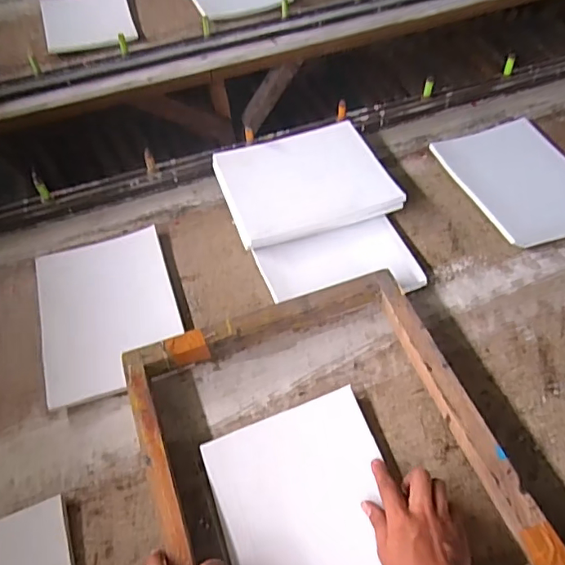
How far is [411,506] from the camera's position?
55.6cm

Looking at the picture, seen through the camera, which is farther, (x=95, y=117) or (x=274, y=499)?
(x=95, y=117)

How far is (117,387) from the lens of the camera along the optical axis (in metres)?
0.704

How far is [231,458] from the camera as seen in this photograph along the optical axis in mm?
629

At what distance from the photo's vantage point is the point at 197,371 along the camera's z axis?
719 millimetres

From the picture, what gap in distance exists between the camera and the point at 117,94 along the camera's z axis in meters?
1.088

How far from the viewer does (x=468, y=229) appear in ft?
2.776

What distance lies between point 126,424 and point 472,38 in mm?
1577

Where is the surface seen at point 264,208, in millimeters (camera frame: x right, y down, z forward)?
(-30, -121, 841)

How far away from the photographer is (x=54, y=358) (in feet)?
2.315

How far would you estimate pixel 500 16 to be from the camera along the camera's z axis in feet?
5.512

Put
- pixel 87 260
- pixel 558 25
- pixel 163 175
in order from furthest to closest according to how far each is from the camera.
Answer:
1. pixel 558 25
2. pixel 163 175
3. pixel 87 260

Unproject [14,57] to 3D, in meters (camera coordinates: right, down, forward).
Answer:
(-0.577, -0.484, 1.101)

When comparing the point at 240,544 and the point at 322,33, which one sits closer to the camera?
the point at 240,544

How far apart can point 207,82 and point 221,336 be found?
0.723 meters

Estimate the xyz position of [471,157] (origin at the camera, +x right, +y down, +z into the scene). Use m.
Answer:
(0.336, -0.223, 0.911)

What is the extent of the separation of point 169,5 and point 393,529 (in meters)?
1.167

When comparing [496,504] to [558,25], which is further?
[558,25]

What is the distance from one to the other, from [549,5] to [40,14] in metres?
1.513

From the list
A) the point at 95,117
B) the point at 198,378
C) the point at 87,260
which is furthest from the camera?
the point at 95,117

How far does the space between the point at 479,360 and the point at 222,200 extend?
48.5cm

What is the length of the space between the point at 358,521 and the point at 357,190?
19.89 inches

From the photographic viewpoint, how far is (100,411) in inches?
26.91
